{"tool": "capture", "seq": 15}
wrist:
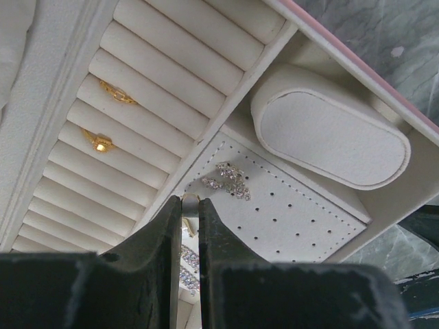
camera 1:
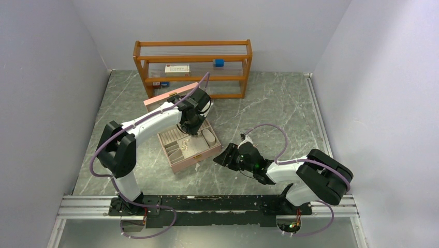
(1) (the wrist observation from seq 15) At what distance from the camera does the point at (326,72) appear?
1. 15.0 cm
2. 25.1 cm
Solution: 1
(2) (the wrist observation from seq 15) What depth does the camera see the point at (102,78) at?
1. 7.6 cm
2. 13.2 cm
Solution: 2
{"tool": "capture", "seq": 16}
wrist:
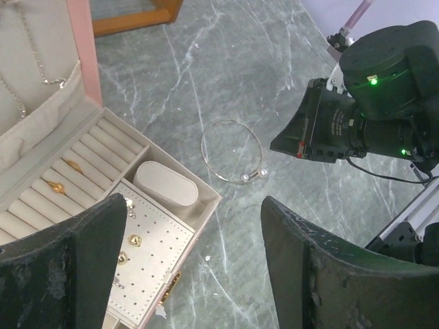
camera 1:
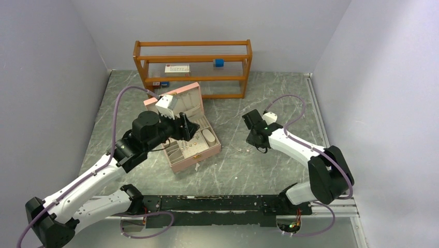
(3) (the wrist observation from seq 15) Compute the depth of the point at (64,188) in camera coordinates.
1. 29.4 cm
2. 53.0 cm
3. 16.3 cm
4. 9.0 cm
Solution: 3
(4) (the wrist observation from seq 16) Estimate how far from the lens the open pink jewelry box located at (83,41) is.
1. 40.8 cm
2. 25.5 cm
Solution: 2
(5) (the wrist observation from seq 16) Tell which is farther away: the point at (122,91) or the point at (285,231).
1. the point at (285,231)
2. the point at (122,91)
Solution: 2
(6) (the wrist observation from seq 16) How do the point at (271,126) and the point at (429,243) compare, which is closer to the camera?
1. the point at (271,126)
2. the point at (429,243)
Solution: 2
